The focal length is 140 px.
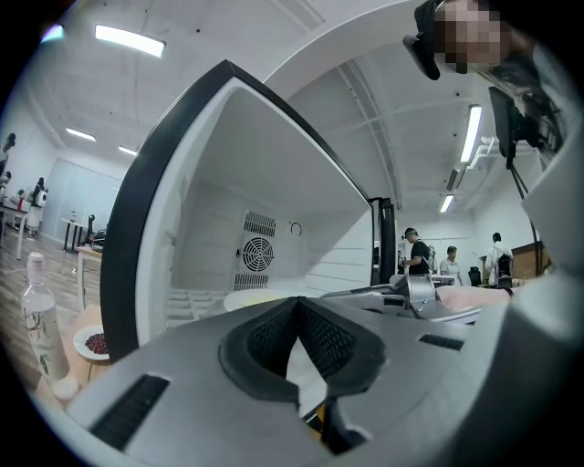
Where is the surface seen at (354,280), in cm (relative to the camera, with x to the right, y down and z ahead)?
(14.8, 11.7, 30.8)

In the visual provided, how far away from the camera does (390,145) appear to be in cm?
214.9

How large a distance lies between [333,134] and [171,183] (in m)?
2.989

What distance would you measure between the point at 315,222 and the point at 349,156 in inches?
121.03

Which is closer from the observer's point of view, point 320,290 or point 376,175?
point 320,290

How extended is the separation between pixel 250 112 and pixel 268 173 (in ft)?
0.360

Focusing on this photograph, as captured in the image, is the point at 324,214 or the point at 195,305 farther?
the point at 324,214

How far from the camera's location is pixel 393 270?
27.8 centimetres

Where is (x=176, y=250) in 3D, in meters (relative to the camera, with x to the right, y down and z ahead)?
(-0.203, 0.031, 0.196)

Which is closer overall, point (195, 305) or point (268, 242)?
point (195, 305)

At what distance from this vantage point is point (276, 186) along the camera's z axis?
26.2 centimetres

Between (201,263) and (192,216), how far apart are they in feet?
0.290

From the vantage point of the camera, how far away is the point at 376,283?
29.0cm

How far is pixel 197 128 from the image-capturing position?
69 mm

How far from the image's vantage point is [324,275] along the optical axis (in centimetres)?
36.8

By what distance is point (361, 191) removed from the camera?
0.277m

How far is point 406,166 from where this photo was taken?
8.357ft
